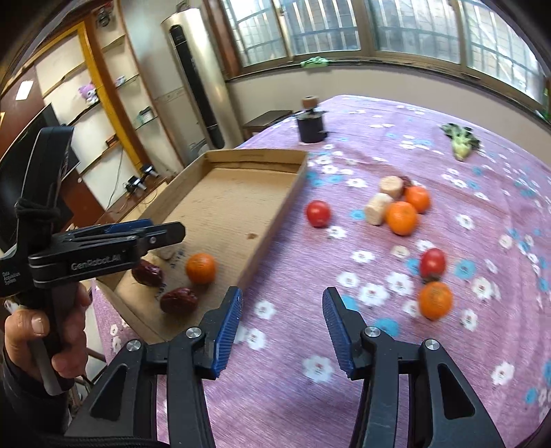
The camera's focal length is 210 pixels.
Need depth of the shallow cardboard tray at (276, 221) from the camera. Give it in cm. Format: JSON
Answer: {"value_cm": 22.1}
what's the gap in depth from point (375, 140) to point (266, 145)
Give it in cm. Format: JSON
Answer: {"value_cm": 6.0}
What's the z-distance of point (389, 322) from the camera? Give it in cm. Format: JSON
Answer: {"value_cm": 15.2}
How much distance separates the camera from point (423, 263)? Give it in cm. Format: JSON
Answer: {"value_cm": 16.0}
